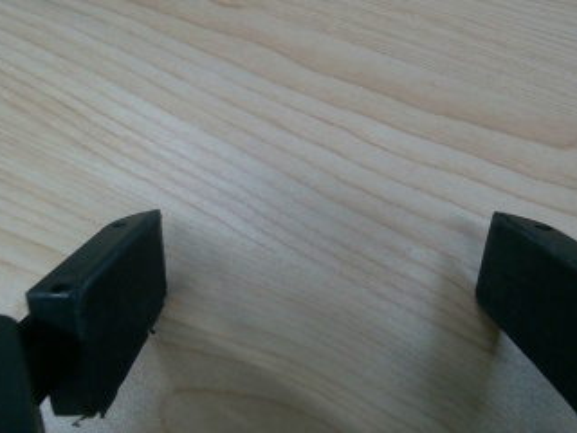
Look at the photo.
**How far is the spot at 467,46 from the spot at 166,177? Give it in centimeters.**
11.8 cm.

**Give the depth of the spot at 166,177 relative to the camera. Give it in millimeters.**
119 mm.

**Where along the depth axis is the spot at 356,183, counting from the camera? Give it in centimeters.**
11.8 cm.

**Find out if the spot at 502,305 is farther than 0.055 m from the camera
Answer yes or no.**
Yes.

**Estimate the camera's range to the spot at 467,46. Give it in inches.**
5.7 in.

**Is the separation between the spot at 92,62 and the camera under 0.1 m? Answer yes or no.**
No.

